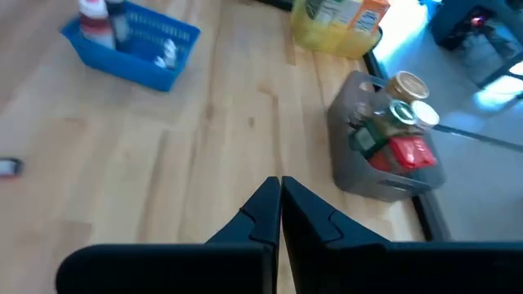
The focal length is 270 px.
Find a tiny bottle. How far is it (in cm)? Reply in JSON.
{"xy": [95, 25], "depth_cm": 33.1}
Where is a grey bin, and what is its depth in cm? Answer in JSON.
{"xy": [368, 182], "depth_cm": 37.0}
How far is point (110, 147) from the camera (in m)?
0.331
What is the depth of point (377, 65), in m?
0.612
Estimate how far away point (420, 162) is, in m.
0.370
